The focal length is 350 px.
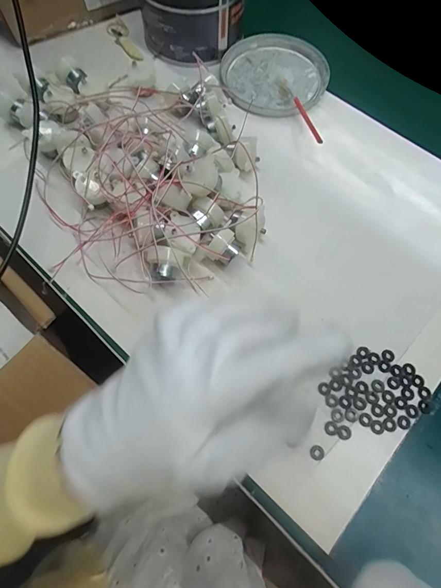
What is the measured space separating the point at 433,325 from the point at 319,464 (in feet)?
0.53

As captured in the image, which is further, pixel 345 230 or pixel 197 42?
pixel 197 42

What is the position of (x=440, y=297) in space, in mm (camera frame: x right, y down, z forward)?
(202, 3, 323)

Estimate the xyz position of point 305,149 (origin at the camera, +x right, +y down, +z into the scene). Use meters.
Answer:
(0.094, -0.159, 0.385)

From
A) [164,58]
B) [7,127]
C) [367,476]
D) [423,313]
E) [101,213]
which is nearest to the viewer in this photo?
[367,476]

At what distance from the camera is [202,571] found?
1.067ft

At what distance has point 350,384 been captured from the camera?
290 mm

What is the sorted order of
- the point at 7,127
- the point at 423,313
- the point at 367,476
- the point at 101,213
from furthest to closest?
the point at 7,127, the point at 101,213, the point at 423,313, the point at 367,476

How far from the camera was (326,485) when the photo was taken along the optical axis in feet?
0.85

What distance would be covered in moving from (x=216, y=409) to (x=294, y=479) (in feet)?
0.46

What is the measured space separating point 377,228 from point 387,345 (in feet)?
0.40

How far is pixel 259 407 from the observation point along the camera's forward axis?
16.6 centimetres

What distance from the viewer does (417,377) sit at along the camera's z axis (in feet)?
0.96

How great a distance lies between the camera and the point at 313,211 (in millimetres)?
358

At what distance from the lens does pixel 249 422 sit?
0.17m

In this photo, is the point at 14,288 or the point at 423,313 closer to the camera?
the point at 423,313

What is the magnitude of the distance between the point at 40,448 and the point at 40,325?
17.7cm

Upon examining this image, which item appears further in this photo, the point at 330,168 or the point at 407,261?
the point at 330,168

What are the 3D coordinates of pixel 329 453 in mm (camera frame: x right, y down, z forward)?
(84, 123, 270)

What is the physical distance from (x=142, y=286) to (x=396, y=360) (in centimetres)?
22.9

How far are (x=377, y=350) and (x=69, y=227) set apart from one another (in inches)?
12.10

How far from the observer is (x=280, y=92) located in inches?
16.64

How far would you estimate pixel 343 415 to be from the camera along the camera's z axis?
279mm
